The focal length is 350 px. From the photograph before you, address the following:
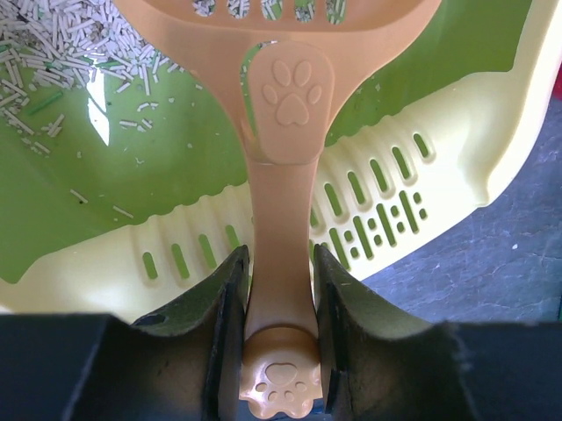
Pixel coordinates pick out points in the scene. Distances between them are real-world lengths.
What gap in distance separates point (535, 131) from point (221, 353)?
6.35 inches

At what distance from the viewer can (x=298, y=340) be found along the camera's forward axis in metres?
0.114

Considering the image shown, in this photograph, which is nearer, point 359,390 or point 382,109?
point 359,390

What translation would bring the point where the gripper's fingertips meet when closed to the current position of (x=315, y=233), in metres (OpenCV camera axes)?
(0.016, -0.009, 0.009)

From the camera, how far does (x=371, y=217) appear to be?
0.533ft

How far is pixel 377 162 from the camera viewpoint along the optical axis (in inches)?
6.21

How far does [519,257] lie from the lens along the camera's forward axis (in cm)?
37.0

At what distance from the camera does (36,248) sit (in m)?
0.141

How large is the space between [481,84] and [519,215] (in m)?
0.241

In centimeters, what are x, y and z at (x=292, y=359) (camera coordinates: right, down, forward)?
(0.2, 4.9, 11.3)

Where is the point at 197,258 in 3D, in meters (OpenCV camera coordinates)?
(-0.038, 0.020, 0.148)

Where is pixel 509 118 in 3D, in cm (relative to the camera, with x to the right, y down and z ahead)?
(9.7, -4.0, 14.9)

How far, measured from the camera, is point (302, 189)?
0.108 metres

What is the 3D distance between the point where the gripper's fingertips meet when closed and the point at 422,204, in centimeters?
7.4

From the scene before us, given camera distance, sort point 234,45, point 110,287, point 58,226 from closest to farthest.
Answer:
point 234,45 < point 110,287 < point 58,226

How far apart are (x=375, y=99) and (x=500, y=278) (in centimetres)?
27.1

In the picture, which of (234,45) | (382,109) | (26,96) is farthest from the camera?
(382,109)

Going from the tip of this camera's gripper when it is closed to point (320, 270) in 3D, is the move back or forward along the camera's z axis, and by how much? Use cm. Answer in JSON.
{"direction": "back", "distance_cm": 2.1}

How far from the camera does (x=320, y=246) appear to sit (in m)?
0.151

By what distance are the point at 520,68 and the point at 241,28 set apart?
4.62 inches

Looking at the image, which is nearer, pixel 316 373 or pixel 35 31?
pixel 316 373

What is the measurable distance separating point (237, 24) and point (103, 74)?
0.385 feet

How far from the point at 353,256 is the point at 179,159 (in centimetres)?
11.9

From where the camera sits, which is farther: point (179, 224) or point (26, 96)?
point (26, 96)

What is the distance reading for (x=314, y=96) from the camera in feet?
0.315

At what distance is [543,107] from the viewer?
14.7 centimetres

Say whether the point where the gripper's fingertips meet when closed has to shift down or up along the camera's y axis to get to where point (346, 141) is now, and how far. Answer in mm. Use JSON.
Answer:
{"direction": "up", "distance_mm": 52}
